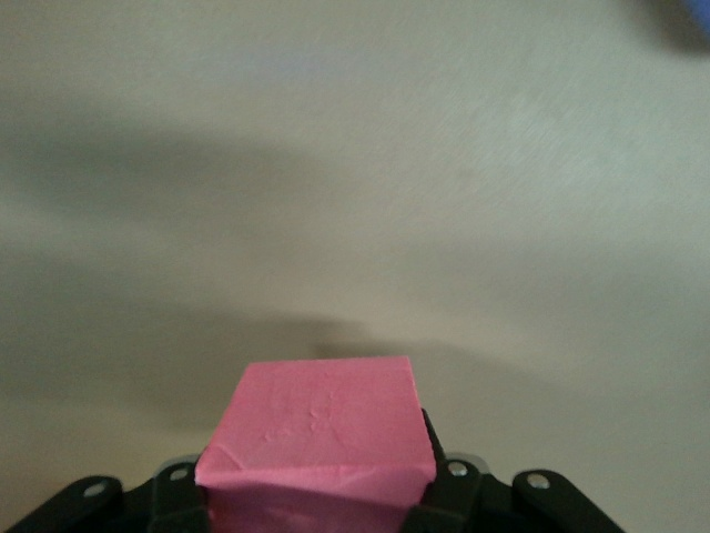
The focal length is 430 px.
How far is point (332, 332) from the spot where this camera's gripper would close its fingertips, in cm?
5.0

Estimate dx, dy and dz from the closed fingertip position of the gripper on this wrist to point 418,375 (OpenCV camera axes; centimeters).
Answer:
(4.1, -0.7, 4.8)

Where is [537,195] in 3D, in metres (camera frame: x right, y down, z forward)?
(0.080, -0.032, 0.189)

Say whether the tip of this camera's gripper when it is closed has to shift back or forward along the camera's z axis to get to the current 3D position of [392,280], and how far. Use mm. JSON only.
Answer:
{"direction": "forward", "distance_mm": 35}

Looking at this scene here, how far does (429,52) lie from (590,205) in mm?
97

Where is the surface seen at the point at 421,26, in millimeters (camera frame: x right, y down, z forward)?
(26, -97, 171)

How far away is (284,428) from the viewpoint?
117mm

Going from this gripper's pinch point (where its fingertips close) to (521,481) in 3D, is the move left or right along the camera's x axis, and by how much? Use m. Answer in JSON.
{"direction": "right", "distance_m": 0.052}

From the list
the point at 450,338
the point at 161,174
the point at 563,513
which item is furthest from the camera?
the point at 450,338

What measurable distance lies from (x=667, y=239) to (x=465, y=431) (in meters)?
0.13

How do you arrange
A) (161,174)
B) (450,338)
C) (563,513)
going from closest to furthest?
1. (563,513)
2. (161,174)
3. (450,338)

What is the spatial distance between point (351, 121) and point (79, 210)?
12.7 centimetres

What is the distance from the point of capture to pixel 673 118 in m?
0.18

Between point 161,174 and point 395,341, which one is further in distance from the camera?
point 395,341

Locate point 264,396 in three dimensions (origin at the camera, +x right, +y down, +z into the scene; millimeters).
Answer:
(-29, 40, 135)

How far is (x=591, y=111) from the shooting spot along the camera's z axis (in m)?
0.18

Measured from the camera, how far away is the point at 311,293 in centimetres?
20.0

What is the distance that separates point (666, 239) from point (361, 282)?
0.14 m

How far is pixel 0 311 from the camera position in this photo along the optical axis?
0.20m

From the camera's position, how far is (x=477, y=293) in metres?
0.20

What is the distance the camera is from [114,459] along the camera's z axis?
223 millimetres

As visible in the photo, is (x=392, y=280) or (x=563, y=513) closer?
(x=563, y=513)

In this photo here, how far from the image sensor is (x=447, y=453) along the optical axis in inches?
8.31

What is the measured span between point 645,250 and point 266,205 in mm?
174

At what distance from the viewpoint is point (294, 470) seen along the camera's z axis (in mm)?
102

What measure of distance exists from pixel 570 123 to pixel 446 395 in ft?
0.45
